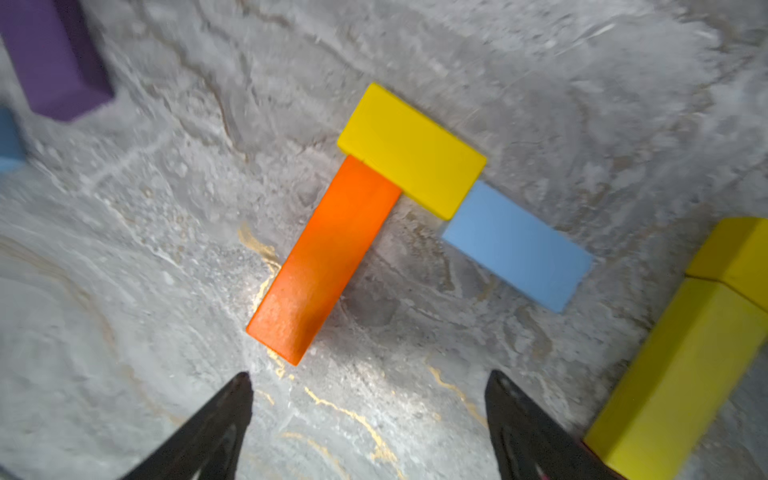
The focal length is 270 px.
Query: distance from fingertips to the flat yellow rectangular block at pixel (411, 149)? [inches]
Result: 3.6 inches
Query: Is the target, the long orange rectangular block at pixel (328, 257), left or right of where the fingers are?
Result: left
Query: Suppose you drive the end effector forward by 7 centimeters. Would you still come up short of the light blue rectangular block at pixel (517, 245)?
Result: nope
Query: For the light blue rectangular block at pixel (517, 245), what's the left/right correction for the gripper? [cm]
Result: right by 6.3 centimeters
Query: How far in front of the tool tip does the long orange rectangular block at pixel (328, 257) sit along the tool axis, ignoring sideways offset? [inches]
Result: 1.6 inches
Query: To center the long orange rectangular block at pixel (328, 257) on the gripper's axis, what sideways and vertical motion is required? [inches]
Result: left by 0.8 inches, then up by 1.0 inches
